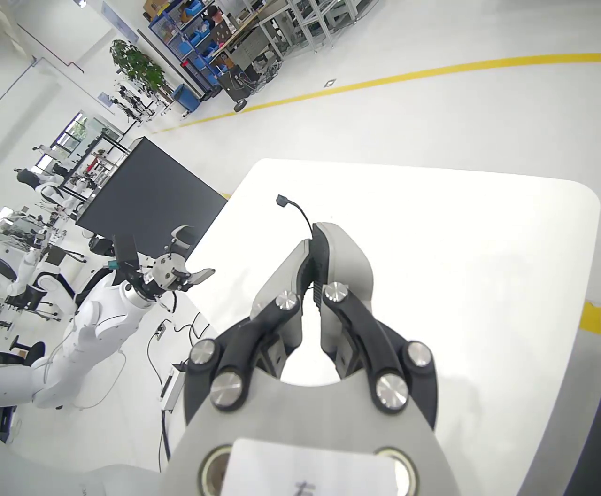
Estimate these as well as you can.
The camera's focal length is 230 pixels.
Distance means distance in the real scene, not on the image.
Q1. What is the distance between the spot at (122, 441) and the spot at (466, 22), measured point to point?
A1. 4.72 m

Q2. Length of the straight line joining the spot at (167, 126) and the spot at (273, 145)?
A2. 5.35 m

Q3. how far away is the spot at (547, 292) from the camera in this shot
A3. 0.30 m

Q4. Measure the spot at (547, 292) to the spot at (486, 144), straight line.
A4. 1.31 m

Q5. Range to the spot at (357, 219)?
A5. 0.55 m

Q6. Give me the depth of the spot at (466, 22).
A6. 1.90 m

Q7. At what distance from the camera does the spot at (273, 145) appear?
A7. 2.67 m

